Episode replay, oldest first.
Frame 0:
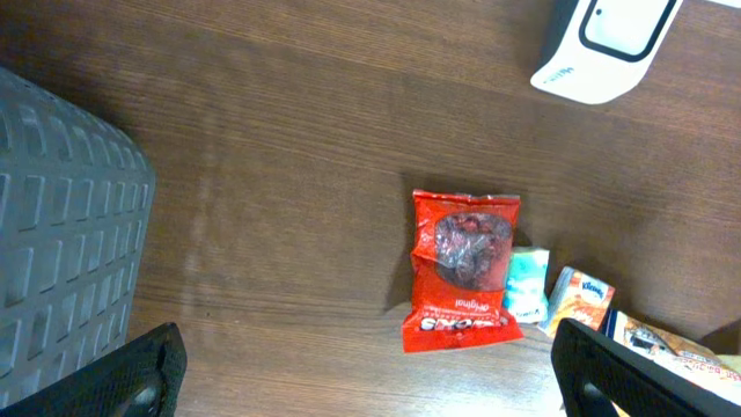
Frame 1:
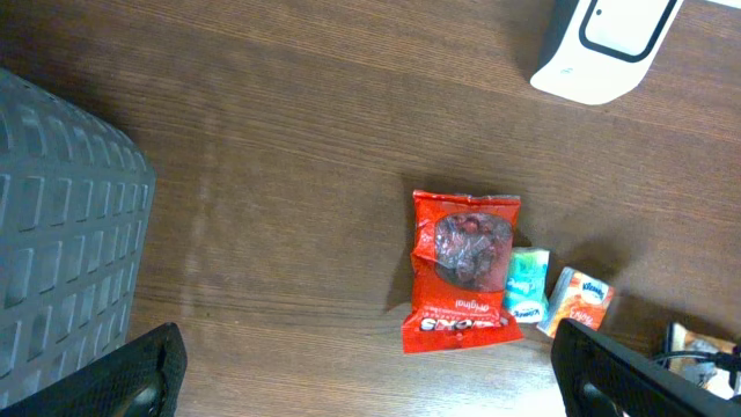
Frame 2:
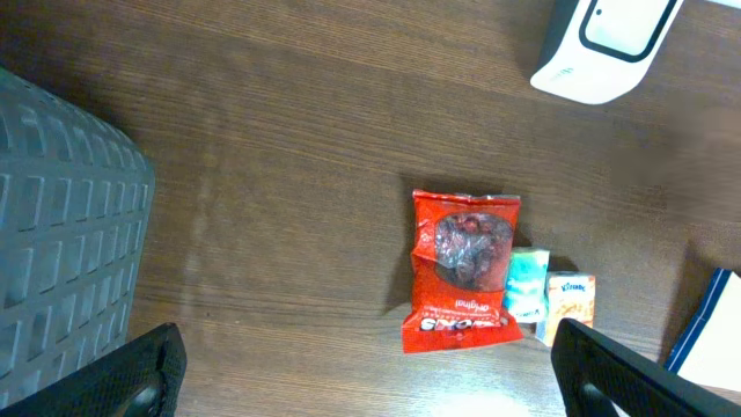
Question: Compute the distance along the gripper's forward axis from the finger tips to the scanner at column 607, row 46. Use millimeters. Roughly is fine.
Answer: I'd say 297 mm.

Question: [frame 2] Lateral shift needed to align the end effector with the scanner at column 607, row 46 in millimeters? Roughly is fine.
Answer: About 213 mm to the right, I think.

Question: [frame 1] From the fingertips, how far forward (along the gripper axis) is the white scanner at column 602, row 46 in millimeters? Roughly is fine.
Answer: 297 mm ahead.

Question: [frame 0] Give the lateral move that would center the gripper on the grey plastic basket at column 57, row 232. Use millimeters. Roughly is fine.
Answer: For the grey plastic basket at column 57, row 232: 170 mm to the left.

